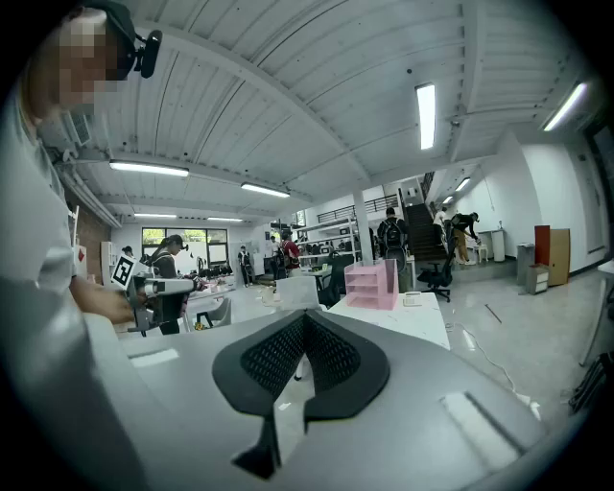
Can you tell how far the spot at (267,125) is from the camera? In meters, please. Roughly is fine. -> 1.64 m
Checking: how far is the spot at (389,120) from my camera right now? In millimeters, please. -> 1603 mm
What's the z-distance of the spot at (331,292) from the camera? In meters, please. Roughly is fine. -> 1.93 m
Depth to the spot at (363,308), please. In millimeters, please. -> 904 mm
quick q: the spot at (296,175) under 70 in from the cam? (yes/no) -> no
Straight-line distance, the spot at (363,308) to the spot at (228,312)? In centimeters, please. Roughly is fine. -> 121 cm
